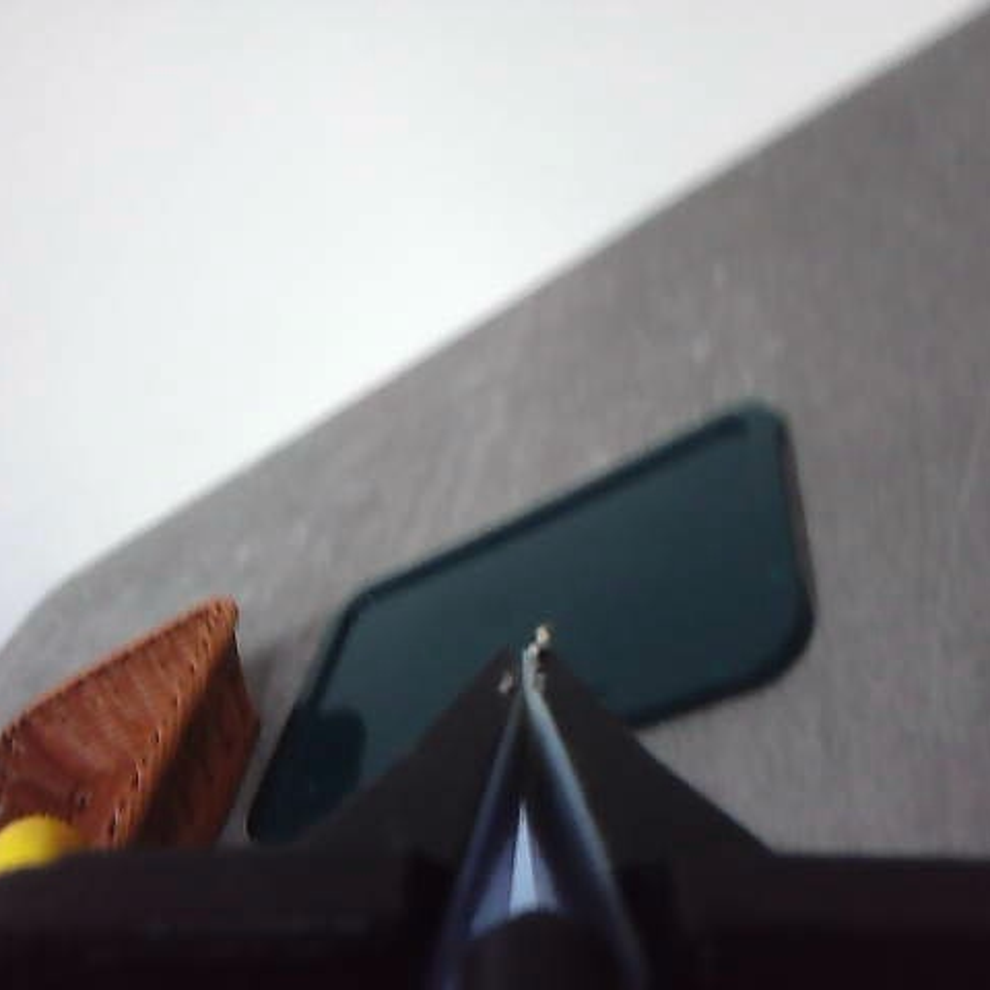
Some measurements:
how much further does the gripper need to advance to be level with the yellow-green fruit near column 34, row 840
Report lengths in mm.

Approx. 194 mm.

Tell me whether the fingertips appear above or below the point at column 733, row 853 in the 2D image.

Above.

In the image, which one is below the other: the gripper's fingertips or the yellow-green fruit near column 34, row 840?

The yellow-green fruit near column 34, row 840.

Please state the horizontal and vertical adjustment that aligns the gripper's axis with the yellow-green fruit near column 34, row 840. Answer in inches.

Left by 7.7 in; down by 7.6 in.

